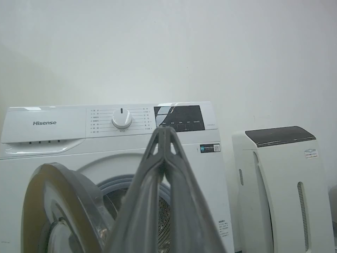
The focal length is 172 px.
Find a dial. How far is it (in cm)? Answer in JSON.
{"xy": [121, 118], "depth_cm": 47.2}
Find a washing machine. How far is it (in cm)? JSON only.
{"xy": [46, 132], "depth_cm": 43.7}
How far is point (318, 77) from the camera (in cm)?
120.2
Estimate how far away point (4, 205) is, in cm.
38.4
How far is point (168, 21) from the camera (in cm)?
106.0
